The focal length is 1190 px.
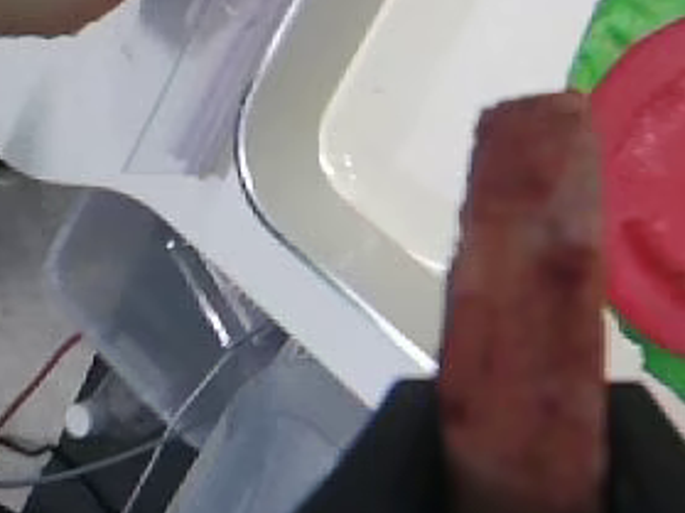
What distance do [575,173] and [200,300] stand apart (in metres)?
1.21

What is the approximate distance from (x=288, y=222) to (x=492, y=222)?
0.22 metres

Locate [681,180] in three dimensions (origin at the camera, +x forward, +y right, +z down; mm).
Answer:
(252, 73, -16)

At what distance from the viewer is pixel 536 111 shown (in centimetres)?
12.8

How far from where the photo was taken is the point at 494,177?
0.12 metres

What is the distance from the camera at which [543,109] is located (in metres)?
0.13

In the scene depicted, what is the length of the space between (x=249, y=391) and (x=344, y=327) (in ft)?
1.12

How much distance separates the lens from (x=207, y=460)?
2.295ft

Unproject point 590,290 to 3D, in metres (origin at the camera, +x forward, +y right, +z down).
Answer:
(0.100, 0.021, 0.003)

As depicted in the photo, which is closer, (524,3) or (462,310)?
(462,310)

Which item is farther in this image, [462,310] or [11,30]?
[11,30]

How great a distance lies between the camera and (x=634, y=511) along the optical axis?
3.55 inches

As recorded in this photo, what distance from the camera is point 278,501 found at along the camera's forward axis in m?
0.67

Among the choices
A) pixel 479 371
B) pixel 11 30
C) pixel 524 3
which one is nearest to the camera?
pixel 479 371

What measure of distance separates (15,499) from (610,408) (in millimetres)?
1785

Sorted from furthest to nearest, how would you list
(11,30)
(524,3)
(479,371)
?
(11,30) → (524,3) → (479,371)

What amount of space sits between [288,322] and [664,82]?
14.9 cm

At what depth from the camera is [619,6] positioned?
26.4 cm

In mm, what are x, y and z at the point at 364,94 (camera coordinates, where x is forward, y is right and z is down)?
(335, 6, -45)

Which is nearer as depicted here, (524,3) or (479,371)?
(479,371)

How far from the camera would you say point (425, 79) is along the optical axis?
323 millimetres

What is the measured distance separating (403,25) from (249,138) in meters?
0.05

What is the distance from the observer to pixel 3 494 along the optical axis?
71.84 inches
